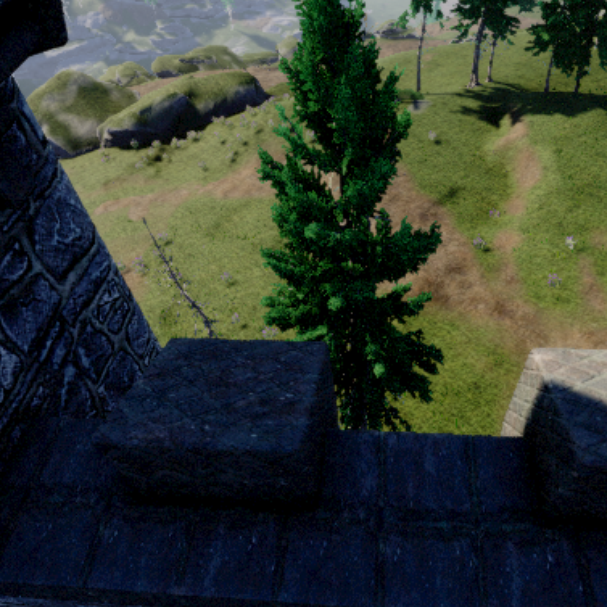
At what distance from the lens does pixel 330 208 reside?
950 cm

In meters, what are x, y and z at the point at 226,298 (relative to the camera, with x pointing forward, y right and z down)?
(25.26, -3.58, -0.18)

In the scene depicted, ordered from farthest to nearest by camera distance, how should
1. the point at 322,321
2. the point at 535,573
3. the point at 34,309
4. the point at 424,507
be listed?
the point at 322,321, the point at 34,309, the point at 424,507, the point at 535,573

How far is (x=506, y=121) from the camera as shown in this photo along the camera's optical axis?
3203 cm

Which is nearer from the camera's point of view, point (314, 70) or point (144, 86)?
point (314, 70)

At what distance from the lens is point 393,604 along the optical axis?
331 cm

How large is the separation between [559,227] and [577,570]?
23694mm

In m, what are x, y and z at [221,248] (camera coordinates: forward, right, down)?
(28.71, -4.30, -2.92)

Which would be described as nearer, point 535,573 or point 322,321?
point 535,573

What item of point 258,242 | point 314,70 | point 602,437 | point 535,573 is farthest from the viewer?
point 258,242

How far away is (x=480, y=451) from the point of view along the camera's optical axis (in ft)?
12.9

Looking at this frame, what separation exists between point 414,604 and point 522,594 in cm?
72

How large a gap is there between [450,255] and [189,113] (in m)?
25.5

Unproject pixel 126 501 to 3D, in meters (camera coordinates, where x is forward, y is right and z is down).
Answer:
(4.06, -1.35, 1.54)

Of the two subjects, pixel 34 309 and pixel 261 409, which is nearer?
pixel 261 409

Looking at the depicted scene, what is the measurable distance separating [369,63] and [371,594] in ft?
23.6

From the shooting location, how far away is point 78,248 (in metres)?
5.40

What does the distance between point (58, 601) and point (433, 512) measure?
3079mm

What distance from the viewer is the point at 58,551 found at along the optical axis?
3.87 meters

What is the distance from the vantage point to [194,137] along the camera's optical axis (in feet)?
130

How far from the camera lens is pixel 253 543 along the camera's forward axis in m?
3.71

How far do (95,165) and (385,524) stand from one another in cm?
4249

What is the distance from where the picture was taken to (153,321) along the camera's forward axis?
83.0 ft
